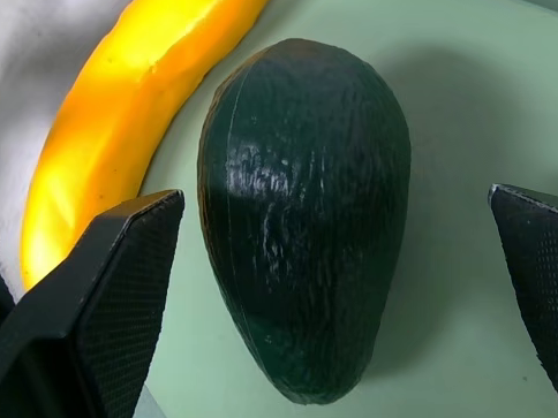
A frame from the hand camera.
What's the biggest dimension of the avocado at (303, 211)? Approximately 8.3cm
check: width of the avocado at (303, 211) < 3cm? No
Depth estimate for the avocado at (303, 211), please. Approximately 8.8cm
